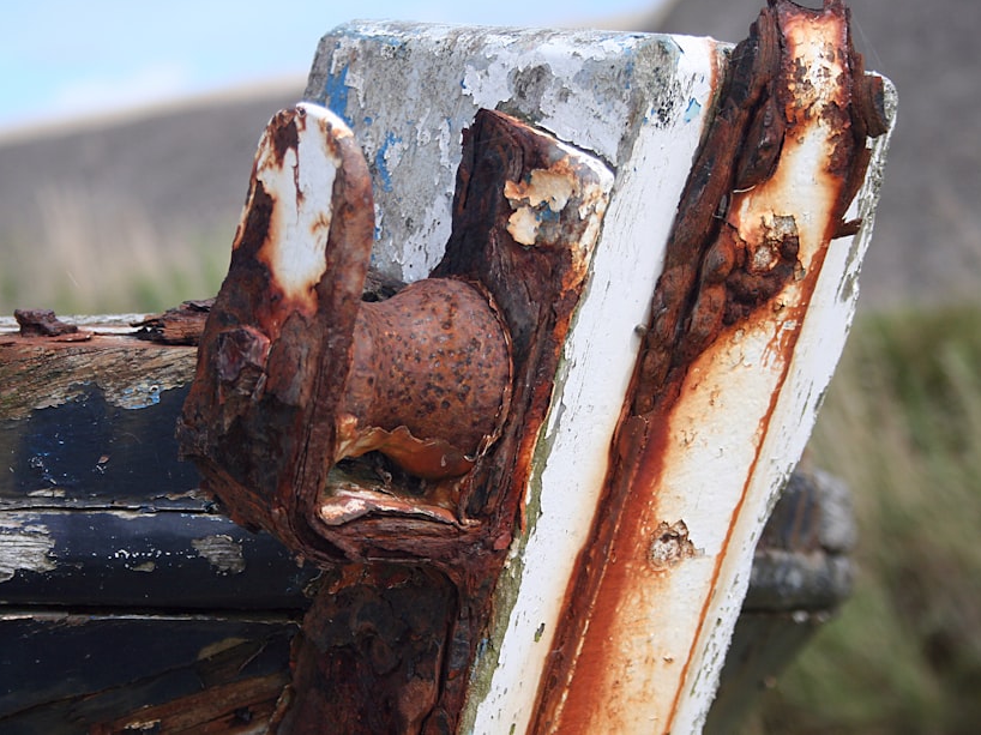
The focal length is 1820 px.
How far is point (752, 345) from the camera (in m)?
0.756
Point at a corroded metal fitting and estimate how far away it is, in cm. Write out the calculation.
Location: (391, 363)
Edge pixels: (280, 536), (517, 122)
Size in pixels = sqrt((517 - 280)**2 + (536 - 122)**2) = 477 px
Real size ~ 18.0 cm
Depth = focal length * real size / size in pixels = 1820 * 18.0 / 477 = 68.7 cm
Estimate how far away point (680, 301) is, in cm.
73.9
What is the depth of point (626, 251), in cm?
72.2
